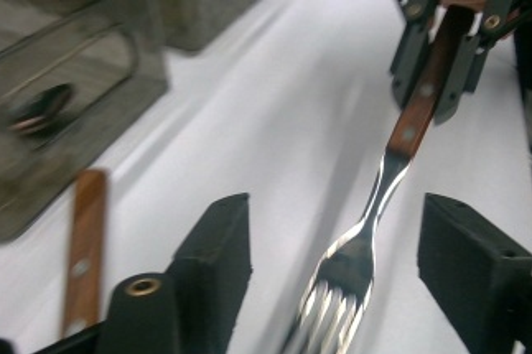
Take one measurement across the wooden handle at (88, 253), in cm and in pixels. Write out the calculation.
Actual size ≈ 1.5 cm
Edge pixels: (69, 252), (101, 255)
Apparent size = √((101 - 69)² + (255 - 252)²) = 32 px
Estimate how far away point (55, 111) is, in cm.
17.0
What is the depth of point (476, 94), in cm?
30.3
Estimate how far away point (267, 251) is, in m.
0.188
